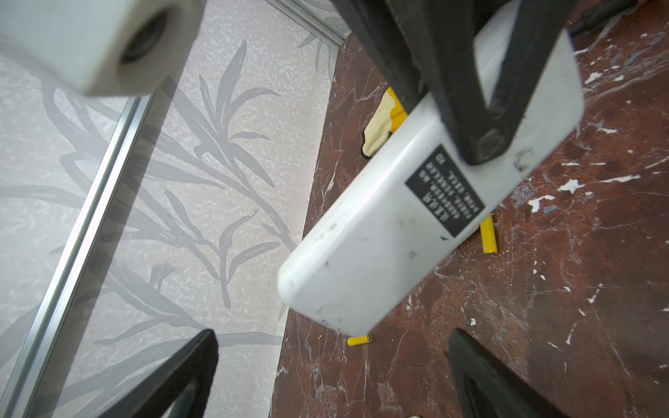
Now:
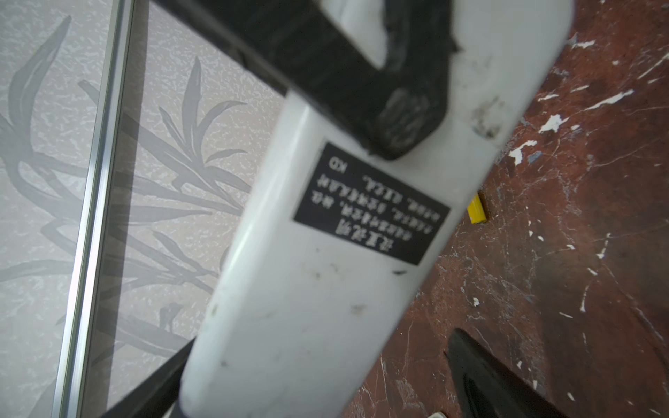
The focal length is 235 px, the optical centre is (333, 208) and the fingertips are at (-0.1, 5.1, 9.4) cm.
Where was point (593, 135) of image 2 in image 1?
[602, 203]
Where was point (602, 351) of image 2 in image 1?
[578, 379]
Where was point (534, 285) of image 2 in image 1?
[529, 315]
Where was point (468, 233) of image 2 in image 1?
[477, 261]
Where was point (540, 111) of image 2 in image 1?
[562, 173]
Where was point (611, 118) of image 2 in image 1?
[619, 193]
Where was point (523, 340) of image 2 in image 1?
[510, 361]
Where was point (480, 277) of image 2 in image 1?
[481, 301]
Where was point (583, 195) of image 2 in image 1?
[585, 249]
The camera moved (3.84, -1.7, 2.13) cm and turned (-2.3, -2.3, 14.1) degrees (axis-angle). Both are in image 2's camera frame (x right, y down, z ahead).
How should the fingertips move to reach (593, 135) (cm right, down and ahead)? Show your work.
In image 1: (602, 203)
Lens distortion: small
Without the rotation = (602, 203) rotated by (2.3, 2.3, -14.1) degrees = (616, 123)
Parallax in x = 616 − 593 = 23 px
Pixels from centre = 616 − 333 = 283 px
Depth = (focal length × move right − pixels from centre × move ahead) ÷ parallax = (235 × 3.84 − 283 × 2.13) ÷ 23 = (902.4 − 602.79) ÷ 23 = 299.61 ÷ 23 = 13.0 cm
Right of the camera ≈ 14.4 cm
Down from the camera ≈ -3.8 cm
Offset = (right, down, depth) − fingertips = (14.4, -3.8, 13.0) − (-0.1, 5.1, 9.4) = (14.5, -8.9, 3.6) cm
Would the fingertips close on that exact spot? no
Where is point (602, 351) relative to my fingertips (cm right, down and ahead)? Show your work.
In image 1: (578, 379)
Lens distortion: small, but non-square pixels can throw off triangulation
Depth ≈ 12.5 cm
Right of the camera ≈ 14.4 cm
Down from the camera ≈ 7.1 cm
Offset = (right, down, depth) − fingertips = (14.4, 7.1, 12.5) − (-0.1, 5.1, 9.4) = (14.5, 2.0, 3.1) cm
Would the fingertips close on that exact spot? no
